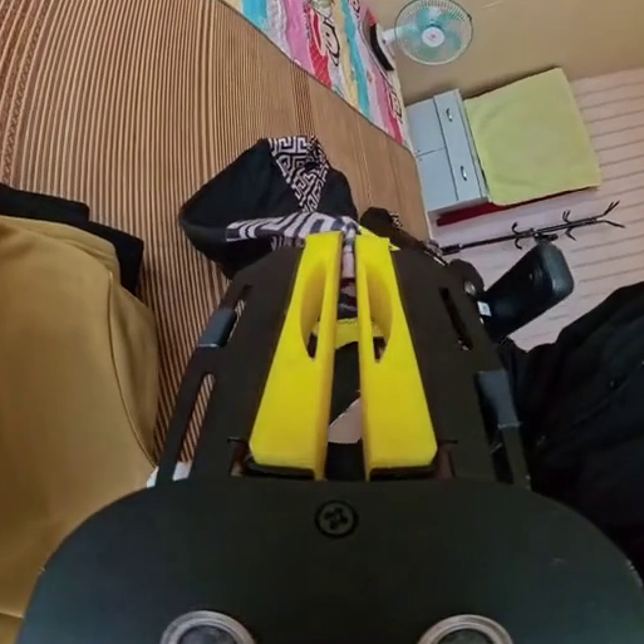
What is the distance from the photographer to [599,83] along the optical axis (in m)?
1.91

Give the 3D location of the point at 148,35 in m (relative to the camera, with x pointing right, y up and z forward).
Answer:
(-0.270, 0.398, 0.369)

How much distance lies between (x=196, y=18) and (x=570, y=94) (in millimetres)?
2750

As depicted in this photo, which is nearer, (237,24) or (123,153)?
(123,153)

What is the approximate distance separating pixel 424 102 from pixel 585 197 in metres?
1.51

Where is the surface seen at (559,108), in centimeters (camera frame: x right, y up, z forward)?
(176.6, 150.1, 190.3)

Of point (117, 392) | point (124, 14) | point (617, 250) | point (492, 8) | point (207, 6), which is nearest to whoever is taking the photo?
point (117, 392)

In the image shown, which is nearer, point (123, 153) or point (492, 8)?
point (123, 153)

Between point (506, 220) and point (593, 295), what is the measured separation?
0.95m

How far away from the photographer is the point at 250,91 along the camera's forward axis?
1.900 feet

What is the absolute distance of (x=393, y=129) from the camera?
1.37m

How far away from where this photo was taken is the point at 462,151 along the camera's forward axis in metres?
2.21

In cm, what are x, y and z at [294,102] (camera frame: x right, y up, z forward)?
(-7.5, 51.4, 73.0)

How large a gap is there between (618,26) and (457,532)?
301.7cm

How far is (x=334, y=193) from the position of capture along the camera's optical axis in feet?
2.72

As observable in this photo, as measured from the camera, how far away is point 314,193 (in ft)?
2.48

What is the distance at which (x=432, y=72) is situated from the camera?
193.1cm

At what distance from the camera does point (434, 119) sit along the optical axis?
224.4 centimetres

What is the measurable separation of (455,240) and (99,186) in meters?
2.78

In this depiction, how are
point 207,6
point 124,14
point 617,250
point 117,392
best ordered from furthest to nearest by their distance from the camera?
point 617,250 → point 207,6 → point 124,14 → point 117,392

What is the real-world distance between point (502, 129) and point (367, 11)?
144.2 centimetres

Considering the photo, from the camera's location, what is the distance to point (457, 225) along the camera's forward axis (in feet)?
8.78

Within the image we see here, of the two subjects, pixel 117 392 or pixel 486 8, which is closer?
pixel 117 392
